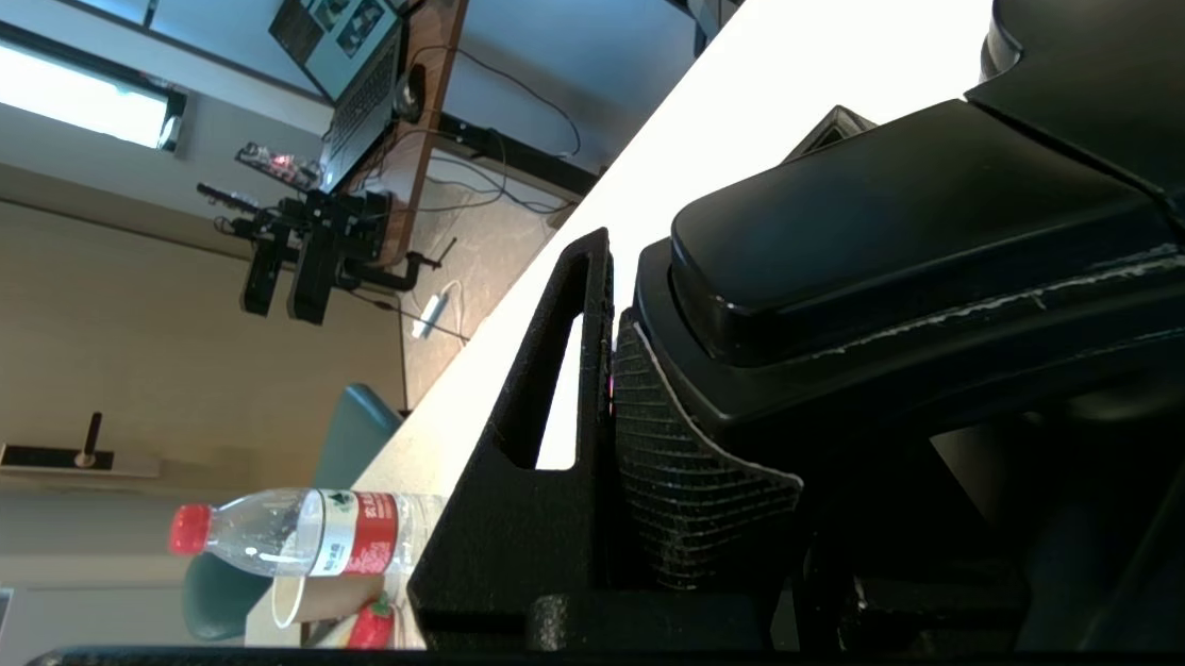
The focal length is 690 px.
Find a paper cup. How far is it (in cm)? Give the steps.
Pixel: (317, 598)
Edge pixels: (271, 602), (369, 600)
Size in the image = sqrt((369 - 271)^2 + (602 - 600)^2) = 98 px
True size ≈ 9.3 cm
Distance from the camera = focal length * true size / size in the image = 690 * 9.3 / 98 = 65.5 cm
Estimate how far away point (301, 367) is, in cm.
272.6
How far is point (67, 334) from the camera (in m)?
2.25
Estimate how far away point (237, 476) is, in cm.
227.0
